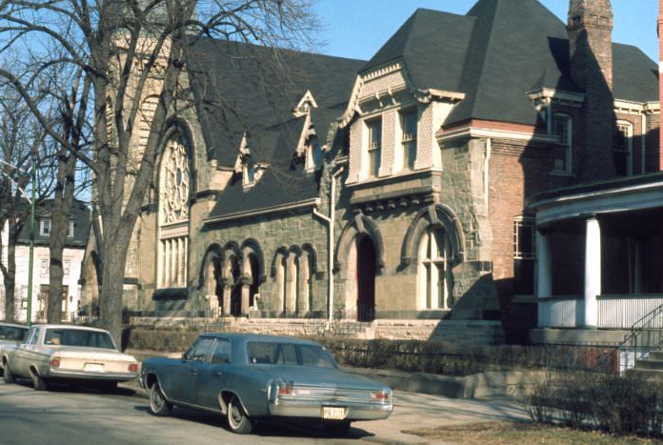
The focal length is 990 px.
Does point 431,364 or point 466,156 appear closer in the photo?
point 431,364

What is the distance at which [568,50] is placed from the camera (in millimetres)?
33293

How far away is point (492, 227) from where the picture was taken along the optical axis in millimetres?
28976

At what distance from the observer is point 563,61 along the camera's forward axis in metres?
32.8

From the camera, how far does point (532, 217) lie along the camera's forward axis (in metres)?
29.8

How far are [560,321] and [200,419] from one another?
479 inches

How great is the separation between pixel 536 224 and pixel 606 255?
4259mm

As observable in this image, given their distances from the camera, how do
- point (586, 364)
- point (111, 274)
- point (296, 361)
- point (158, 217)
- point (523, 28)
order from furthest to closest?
point (158, 217) > point (523, 28) > point (111, 274) > point (586, 364) > point (296, 361)

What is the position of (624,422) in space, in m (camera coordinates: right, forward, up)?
(4.12, 14.02, -2.81)

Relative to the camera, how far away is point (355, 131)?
33.6 meters

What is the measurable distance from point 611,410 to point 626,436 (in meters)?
0.41

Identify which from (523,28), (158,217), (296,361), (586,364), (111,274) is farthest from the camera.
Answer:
(158,217)

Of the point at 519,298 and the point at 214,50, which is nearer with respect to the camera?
the point at 519,298

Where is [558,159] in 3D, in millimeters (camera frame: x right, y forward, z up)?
(7018, 30686, 1943)

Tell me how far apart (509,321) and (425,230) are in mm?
3891

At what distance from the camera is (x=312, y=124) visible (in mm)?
37889

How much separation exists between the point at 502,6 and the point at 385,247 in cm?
918

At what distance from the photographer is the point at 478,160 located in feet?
95.1

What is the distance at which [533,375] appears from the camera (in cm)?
2097

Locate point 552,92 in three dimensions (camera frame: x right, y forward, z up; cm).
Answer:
(672, 3024, 395)

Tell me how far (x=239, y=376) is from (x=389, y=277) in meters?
17.7

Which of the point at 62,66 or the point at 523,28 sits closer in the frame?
the point at 62,66

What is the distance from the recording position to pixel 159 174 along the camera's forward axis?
50.8 meters
